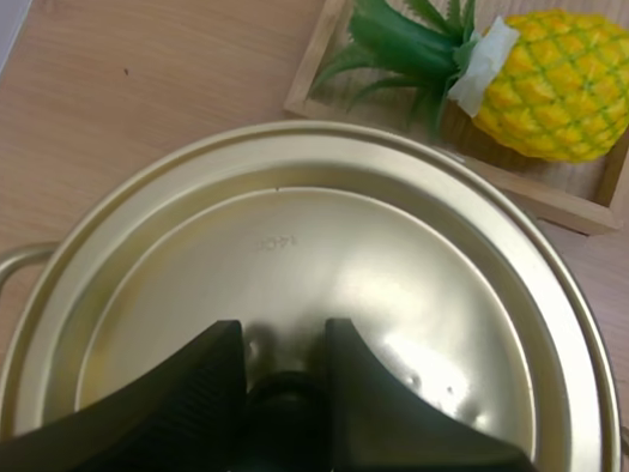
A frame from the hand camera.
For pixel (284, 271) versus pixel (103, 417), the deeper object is pixel (284, 271).
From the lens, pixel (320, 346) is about 14 centimeters away.
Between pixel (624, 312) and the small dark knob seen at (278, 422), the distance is 19 centimeters.
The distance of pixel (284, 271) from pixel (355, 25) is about 9 centimeters.
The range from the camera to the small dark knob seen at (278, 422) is 12 centimeters.
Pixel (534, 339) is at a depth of 13 centimeters.
